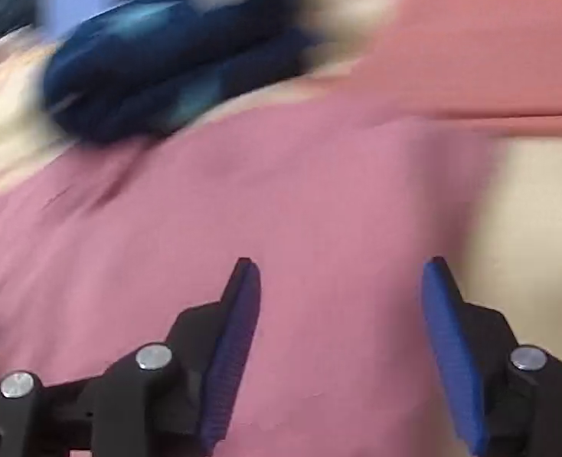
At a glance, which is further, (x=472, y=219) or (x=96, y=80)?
(x=96, y=80)

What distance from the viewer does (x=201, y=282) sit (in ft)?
0.726

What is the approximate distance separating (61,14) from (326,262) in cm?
98.5

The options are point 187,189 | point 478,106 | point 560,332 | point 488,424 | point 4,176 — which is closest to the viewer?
point 488,424

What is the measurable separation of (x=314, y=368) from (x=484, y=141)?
132mm

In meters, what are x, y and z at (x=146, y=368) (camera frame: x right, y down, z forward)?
(-0.025, 0.026, 0.081)

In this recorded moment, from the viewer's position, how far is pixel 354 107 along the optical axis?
24.6 cm

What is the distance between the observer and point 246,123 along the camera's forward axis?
28.0 centimetres

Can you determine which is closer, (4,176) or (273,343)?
(273,343)

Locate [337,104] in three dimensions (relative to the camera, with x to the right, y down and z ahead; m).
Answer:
(0.031, -0.069, 0.254)

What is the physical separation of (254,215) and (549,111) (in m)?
0.154

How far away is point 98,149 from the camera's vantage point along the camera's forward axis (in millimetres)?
312

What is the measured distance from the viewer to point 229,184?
255mm

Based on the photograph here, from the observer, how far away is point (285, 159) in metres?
0.245

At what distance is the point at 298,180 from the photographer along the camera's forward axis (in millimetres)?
231

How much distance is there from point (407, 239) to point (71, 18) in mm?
970

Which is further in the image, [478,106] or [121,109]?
[121,109]

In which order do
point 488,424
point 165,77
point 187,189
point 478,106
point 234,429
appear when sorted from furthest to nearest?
point 165,77 → point 187,189 → point 478,106 → point 234,429 → point 488,424

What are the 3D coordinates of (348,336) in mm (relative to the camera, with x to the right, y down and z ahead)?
(24, 40, 168)

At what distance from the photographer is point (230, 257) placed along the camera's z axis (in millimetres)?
222

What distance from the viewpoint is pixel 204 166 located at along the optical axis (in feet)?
0.901

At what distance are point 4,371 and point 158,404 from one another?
0.227 meters

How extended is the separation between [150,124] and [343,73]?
0.443 feet
